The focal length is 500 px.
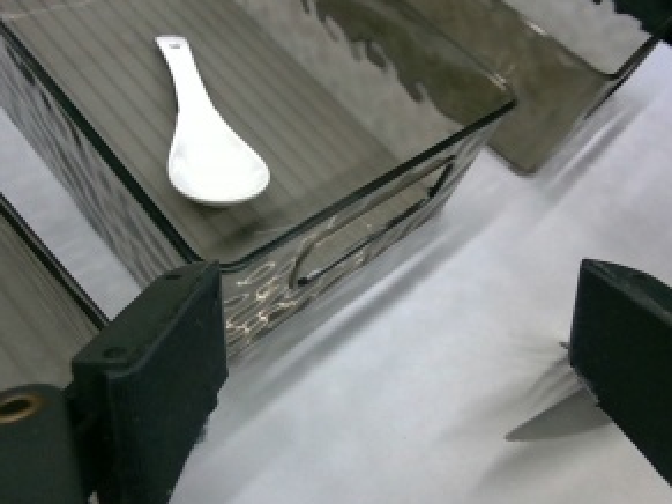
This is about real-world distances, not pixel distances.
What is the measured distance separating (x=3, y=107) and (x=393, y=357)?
20.8cm

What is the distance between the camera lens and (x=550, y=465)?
0.204 meters

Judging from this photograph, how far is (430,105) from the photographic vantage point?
242mm

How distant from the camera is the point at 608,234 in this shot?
28.7 cm

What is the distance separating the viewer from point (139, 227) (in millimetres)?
159

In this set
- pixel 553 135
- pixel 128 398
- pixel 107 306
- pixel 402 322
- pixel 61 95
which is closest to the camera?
pixel 128 398

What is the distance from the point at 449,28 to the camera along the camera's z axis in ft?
0.904

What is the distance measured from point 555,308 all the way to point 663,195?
143 millimetres

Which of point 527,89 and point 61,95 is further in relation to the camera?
point 527,89

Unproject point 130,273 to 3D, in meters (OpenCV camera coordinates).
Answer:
(-0.084, 0.009, 0.208)

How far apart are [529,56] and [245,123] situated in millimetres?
151

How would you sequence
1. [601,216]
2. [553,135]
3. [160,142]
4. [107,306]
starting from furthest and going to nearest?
[601,216], [553,135], [160,142], [107,306]

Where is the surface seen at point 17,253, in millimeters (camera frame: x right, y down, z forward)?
(-123, 0, 199)

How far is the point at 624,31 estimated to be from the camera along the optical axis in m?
0.346

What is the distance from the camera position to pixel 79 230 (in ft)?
0.703

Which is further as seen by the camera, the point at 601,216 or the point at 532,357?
the point at 601,216

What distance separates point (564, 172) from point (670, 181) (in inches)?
3.43

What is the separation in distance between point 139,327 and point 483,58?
0.254m

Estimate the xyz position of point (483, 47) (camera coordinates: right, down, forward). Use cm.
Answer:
(8.0, -11.1, 26.7)

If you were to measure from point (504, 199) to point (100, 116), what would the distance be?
0.710 feet

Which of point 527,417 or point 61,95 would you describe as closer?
point 61,95

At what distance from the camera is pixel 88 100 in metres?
0.252

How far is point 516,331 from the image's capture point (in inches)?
9.30
